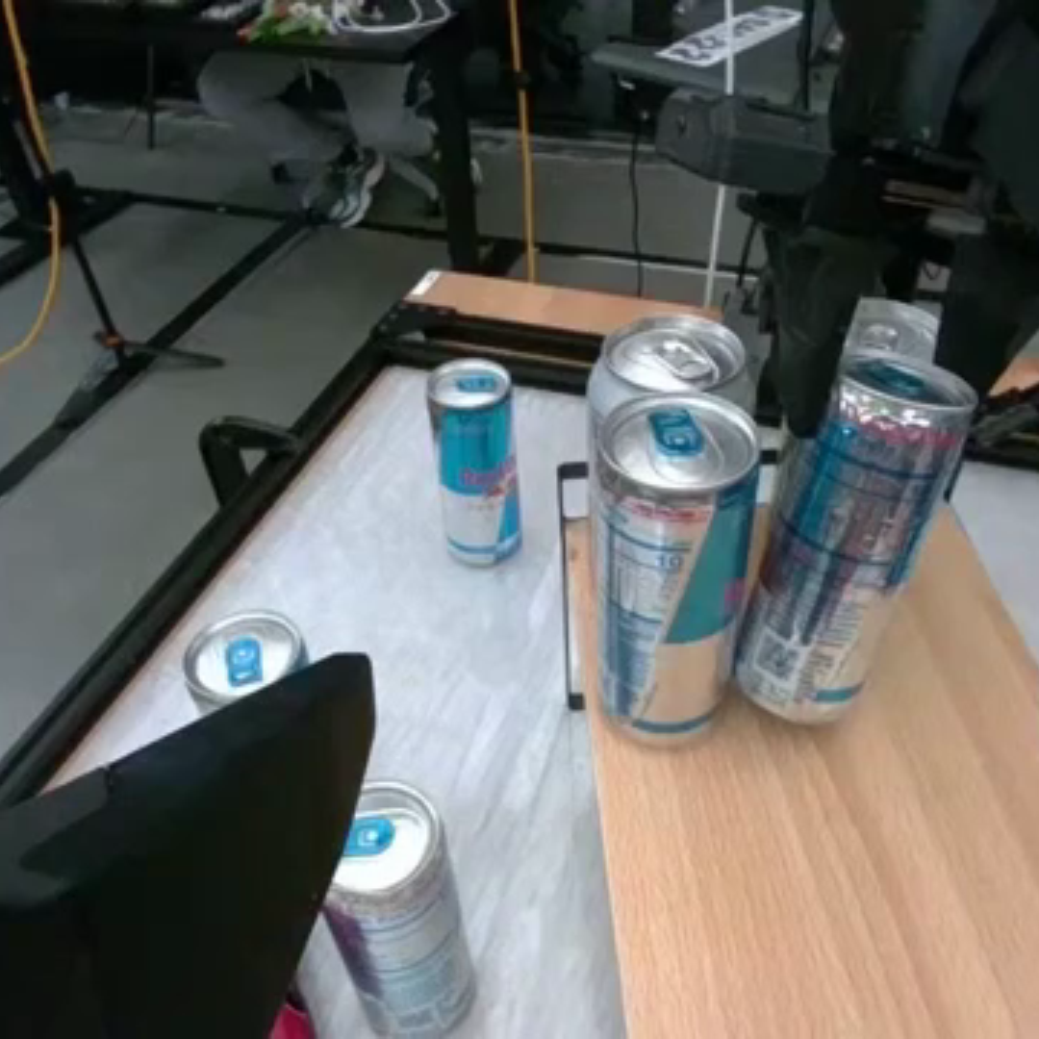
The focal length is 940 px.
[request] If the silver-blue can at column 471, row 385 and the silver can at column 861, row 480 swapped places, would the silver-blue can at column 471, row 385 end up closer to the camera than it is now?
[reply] yes
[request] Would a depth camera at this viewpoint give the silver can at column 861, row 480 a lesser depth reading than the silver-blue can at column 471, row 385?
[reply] yes
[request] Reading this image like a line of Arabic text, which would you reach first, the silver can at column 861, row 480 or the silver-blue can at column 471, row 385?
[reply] the silver can
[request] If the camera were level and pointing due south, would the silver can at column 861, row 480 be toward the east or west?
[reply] west
